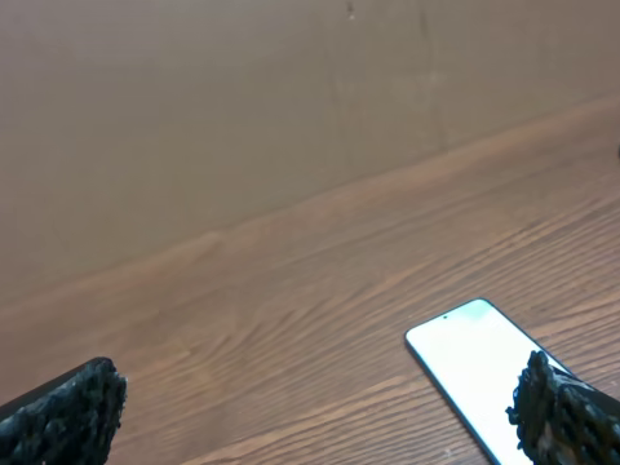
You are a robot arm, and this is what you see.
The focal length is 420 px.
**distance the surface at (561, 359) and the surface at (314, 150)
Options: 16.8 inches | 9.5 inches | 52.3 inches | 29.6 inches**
16.8 inches

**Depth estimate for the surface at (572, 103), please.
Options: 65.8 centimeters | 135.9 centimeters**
65.8 centimeters

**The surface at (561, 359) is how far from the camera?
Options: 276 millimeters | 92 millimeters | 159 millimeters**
276 millimeters

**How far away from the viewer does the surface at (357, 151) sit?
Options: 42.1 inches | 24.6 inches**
24.6 inches

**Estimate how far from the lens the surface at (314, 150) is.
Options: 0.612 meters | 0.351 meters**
0.612 meters

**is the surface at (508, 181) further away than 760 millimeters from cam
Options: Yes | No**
No

